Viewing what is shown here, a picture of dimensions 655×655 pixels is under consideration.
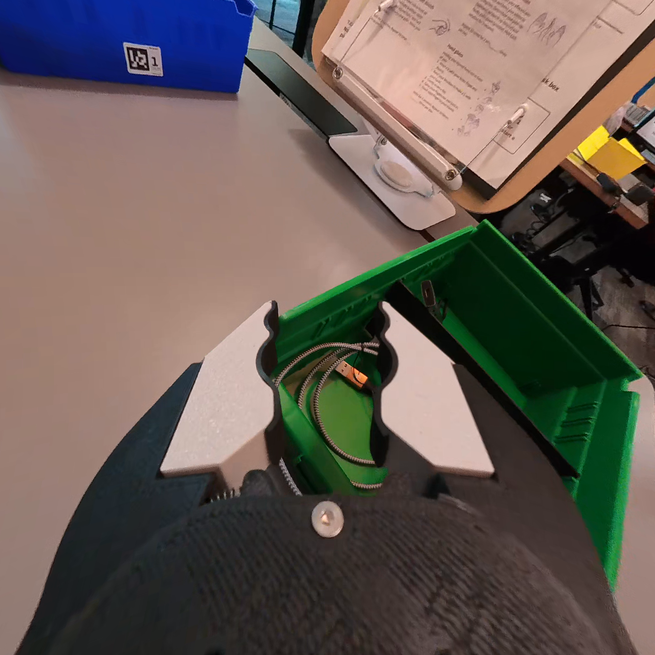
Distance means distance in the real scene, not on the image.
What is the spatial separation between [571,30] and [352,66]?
8.70 inches

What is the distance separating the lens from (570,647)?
0.037 metres

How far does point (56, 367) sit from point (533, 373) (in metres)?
0.447

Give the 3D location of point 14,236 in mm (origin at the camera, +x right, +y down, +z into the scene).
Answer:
(-244, -71, 214)

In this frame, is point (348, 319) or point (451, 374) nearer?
point (451, 374)

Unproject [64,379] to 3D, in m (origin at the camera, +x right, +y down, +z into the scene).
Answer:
(-0.176, 0.035, 0.184)

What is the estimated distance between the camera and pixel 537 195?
2.914 metres

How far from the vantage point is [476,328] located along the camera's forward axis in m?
0.350

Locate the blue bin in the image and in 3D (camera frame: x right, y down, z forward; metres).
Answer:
(106,42), at (-0.247, -0.319, 0.308)

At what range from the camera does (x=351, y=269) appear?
33.8 centimetres

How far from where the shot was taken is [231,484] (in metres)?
0.066

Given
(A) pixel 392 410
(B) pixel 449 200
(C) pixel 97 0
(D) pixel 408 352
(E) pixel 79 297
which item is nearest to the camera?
(A) pixel 392 410

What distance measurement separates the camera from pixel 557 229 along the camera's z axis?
2.399 metres

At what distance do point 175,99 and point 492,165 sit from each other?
1.368ft

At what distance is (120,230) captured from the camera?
9.83 inches

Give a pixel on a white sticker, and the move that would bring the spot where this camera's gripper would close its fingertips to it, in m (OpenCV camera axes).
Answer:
[143, 59], offset (-0.226, -0.314, 0.184)

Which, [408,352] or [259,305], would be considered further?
[259,305]

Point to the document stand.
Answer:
(407, 170)

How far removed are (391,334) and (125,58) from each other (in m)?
0.474

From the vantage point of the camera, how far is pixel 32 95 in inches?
11.27
